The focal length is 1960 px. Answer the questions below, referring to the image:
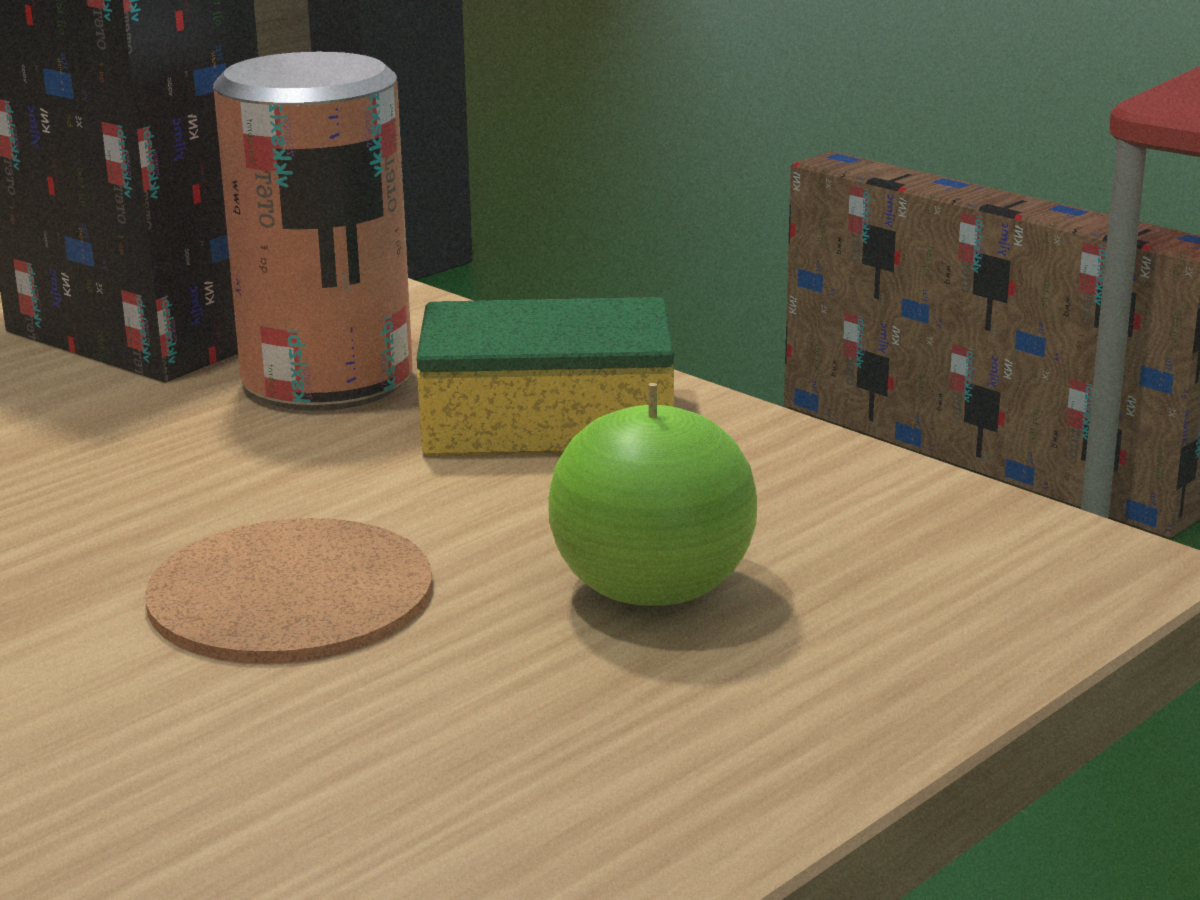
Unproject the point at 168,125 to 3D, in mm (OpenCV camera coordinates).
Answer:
(-161, -121, 732)

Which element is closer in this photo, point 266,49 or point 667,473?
point 667,473

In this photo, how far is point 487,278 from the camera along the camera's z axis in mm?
2831

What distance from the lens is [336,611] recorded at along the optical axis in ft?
1.915

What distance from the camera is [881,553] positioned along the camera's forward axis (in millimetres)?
623

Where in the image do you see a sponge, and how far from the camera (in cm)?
[536,370], 68.3 cm

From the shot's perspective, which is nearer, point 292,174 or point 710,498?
point 710,498

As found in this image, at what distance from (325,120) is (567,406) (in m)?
0.131

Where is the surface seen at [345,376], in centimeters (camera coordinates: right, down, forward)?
(-9.4, -2.7, 72.7)

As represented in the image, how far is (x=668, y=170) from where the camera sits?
3333 mm

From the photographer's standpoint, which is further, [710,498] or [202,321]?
[202,321]

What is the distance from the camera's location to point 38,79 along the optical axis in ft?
2.449

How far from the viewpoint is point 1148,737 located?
169.8cm

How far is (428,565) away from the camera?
61.0 centimetres

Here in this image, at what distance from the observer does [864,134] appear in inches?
139.04

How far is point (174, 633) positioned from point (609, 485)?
0.134m

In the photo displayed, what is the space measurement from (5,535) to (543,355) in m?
0.189

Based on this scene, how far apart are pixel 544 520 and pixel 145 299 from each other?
8.02 inches
